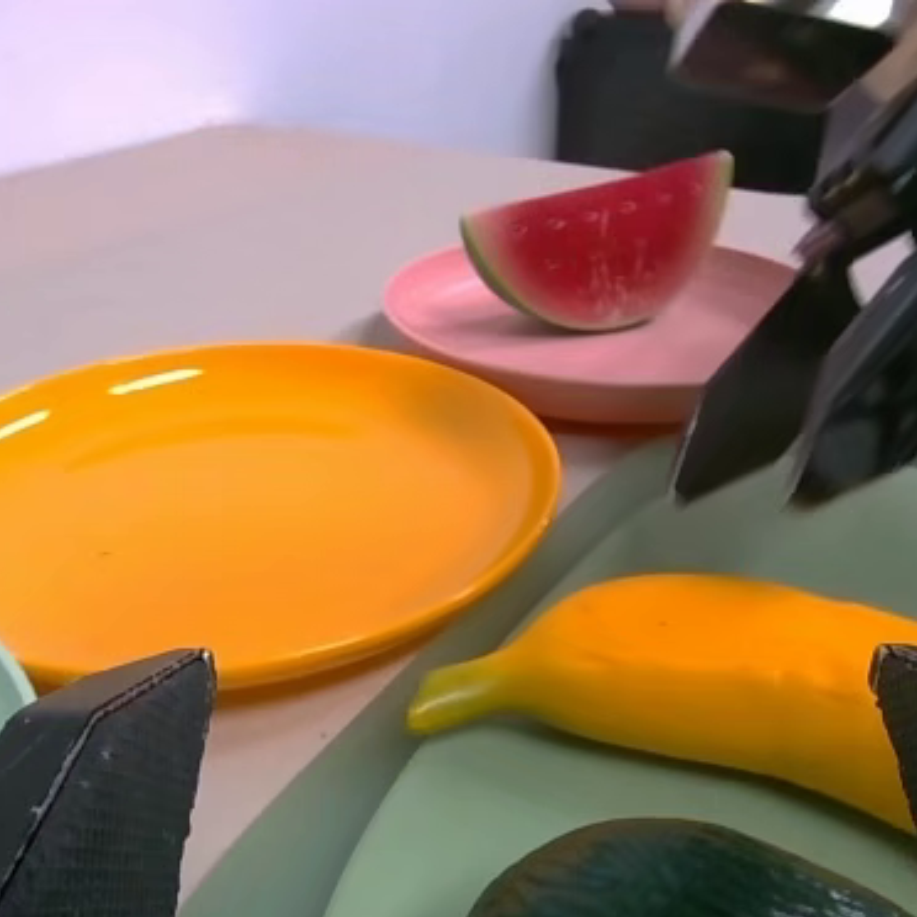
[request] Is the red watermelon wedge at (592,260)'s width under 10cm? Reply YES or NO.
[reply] YES.
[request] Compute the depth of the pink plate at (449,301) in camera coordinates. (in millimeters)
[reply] 439mm.
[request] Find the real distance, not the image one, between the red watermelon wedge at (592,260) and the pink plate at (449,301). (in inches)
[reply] 3.0in.
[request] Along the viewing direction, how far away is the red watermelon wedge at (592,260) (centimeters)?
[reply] 38.9cm.
